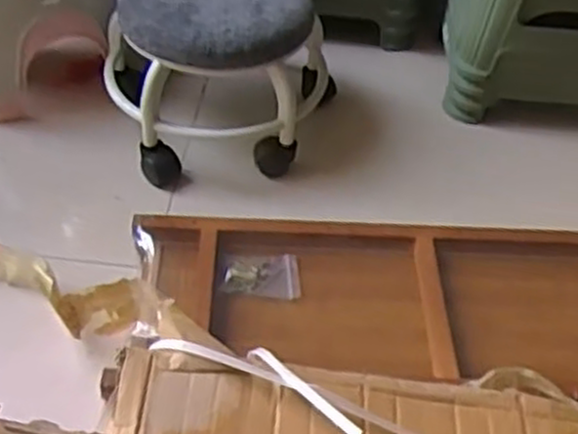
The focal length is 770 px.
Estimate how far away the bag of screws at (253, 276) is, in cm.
92.6
